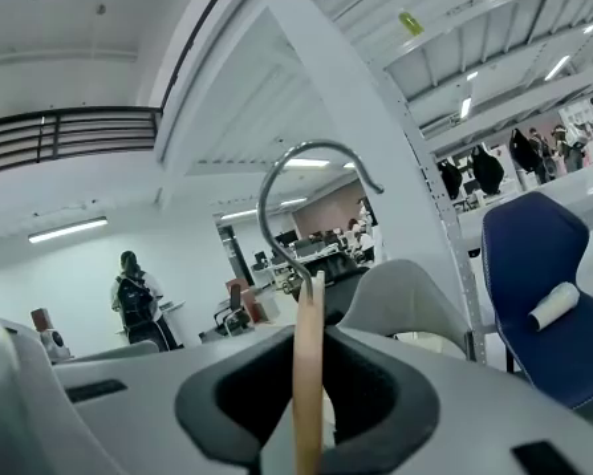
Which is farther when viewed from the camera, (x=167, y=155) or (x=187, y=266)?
(x=187, y=266)

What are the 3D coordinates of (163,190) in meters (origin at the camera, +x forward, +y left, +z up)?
(2.917, 2.156, 0.743)

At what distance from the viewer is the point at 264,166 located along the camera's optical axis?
3771 millimetres

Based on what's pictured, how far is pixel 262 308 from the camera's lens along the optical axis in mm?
3889

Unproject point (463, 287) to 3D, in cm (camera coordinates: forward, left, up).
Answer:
(67.5, -70.5, -21.9)

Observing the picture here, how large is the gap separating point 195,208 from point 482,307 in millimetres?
4414

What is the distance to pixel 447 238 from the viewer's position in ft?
2.16

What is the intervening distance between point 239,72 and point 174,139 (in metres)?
1.15

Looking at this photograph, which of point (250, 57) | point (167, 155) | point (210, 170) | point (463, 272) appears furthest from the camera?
point (210, 170)

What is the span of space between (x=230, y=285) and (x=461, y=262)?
376.3 centimetres

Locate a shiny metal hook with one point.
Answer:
[263, 202]

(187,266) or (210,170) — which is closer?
(210,170)

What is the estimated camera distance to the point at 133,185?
2.18 metres

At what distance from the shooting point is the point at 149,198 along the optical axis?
309.4 centimetres

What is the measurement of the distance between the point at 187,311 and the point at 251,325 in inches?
46.79

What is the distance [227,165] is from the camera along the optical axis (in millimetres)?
3185

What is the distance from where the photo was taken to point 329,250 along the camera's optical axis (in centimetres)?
505.6

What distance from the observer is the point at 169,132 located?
195.3 centimetres
